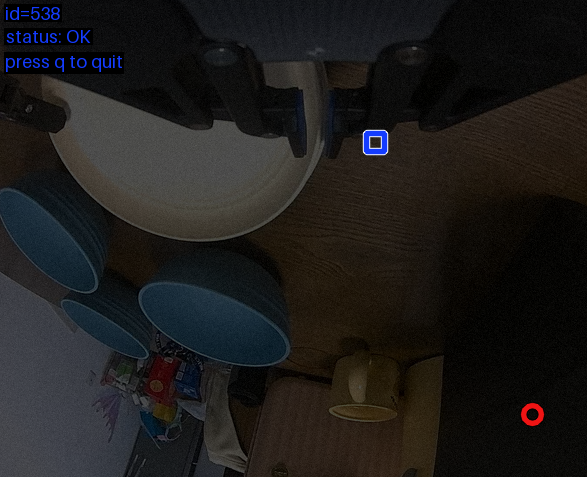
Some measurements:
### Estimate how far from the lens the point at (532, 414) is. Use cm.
15.7 centimeters

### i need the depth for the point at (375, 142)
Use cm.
20.2 centimeters

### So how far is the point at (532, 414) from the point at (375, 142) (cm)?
22.5 centimeters

